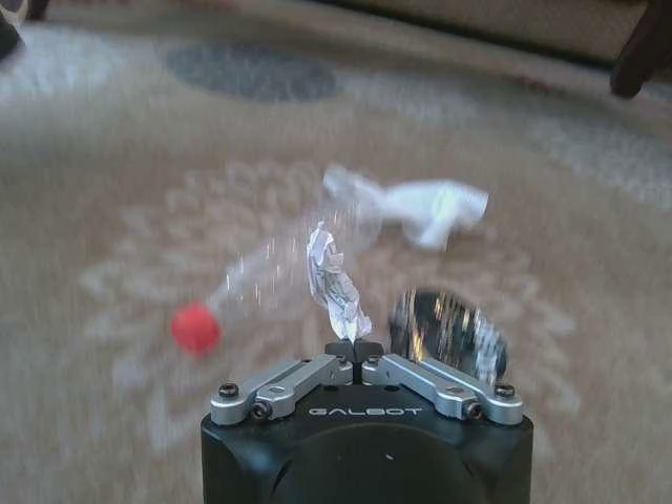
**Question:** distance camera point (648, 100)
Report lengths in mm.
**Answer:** around 1388 millimeters

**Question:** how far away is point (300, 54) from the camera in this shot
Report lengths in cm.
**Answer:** around 103.5 centimeters

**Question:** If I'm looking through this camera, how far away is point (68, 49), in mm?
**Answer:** around 759 millimeters

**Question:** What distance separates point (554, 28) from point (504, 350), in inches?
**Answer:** around 72.0 inches

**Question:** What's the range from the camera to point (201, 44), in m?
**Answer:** around 0.942 meters

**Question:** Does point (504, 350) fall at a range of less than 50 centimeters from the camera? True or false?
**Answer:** true

